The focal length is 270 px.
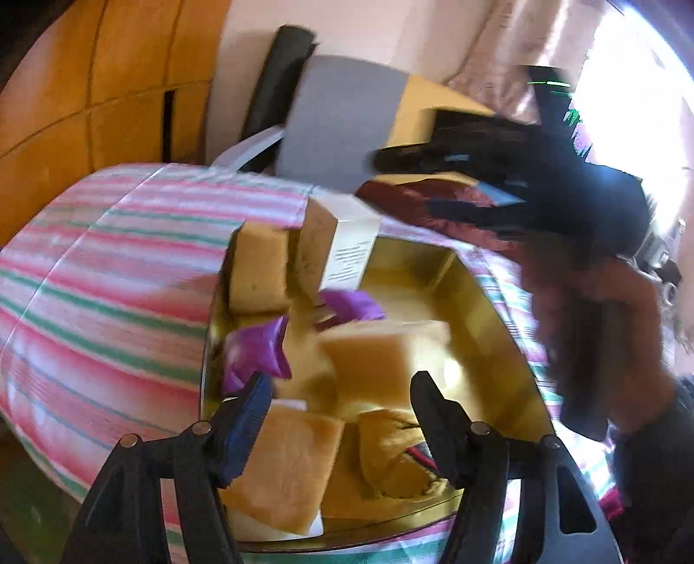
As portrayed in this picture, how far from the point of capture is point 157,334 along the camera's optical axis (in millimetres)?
204

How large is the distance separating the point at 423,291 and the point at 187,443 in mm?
321

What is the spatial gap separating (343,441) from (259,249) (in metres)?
0.170

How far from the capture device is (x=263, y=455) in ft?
0.380

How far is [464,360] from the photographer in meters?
0.275

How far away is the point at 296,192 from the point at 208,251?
0.702 ft

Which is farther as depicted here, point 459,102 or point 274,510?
point 459,102

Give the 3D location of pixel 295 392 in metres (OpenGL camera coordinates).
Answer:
(-0.037, -0.073, -0.207)

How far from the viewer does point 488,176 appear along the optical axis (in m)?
0.107

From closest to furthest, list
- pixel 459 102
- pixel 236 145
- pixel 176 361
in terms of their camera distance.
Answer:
pixel 176 361 < pixel 236 145 < pixel 459 102

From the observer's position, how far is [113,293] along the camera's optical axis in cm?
21.3

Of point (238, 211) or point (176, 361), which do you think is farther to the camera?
point (238, 211)

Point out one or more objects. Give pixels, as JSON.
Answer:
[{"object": "pale curtain", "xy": [498, 57]}]

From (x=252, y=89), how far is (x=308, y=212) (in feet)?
3.893

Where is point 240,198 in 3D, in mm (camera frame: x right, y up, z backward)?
(-163, 171, -388)

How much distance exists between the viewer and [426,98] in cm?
72.0

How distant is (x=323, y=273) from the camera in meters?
0.245

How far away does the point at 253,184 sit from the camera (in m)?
0.430
